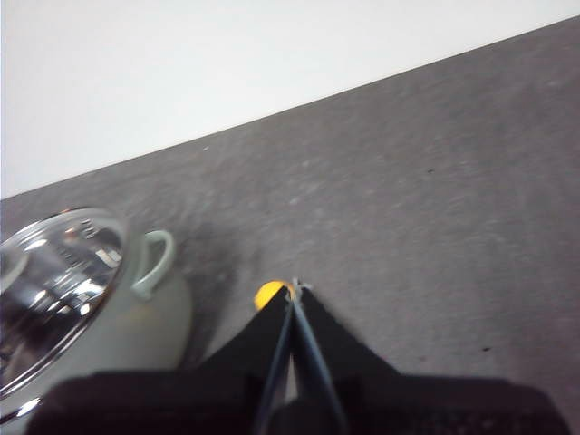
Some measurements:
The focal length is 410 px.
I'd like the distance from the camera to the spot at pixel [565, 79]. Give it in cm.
55.1 centimetres
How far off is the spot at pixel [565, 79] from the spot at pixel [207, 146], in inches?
23.0 inches
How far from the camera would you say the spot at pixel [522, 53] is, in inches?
24.8 inches
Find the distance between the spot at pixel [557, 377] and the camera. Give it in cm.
30.7 centimetres
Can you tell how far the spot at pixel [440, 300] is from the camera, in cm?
38.5 centimetres
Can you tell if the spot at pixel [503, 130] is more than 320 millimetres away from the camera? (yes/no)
yes
